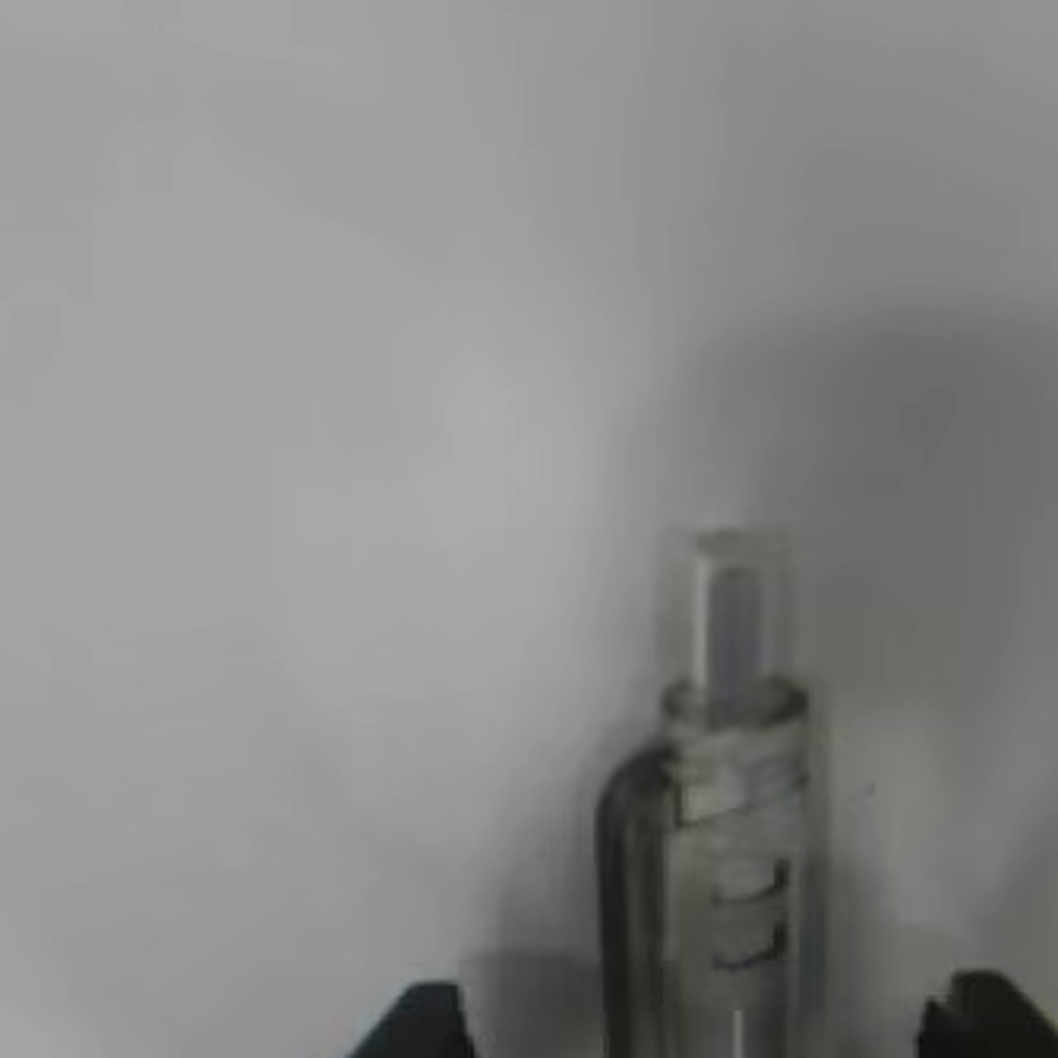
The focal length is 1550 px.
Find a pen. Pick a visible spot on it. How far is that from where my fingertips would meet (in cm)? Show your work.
Where the fingertips would meet: at (689, 1023), depth ≈ 12.1 cm
Pen: at (709, 901), depth ≈ 11.2 cm
Ahead = object depth − fingertip depth = 11.2 − 12.1 = -0.9 cm
Right of the fingertips ≈ 0.1 cm
Down from the fingertips ≈ -1.1 cm
Straight-line distance = √(ahead² + right² + down²) = √((-0.9)² + 0.1² + (-1.1)²) = 1.4 cm
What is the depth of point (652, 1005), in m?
0.12
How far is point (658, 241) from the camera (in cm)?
10.8
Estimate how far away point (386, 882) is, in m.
0.12
